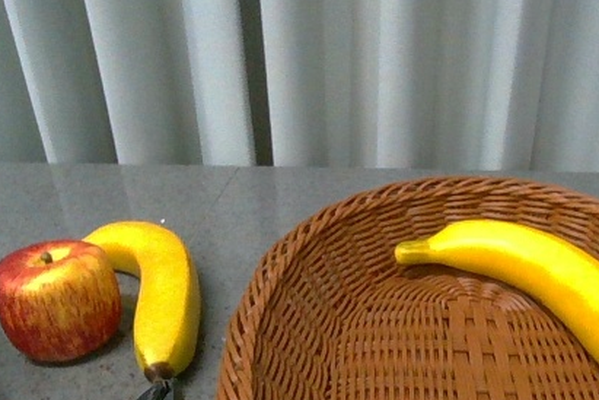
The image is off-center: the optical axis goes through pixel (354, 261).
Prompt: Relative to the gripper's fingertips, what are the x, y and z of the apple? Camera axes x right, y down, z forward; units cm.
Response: (-17.8, -0.6, 22.7)

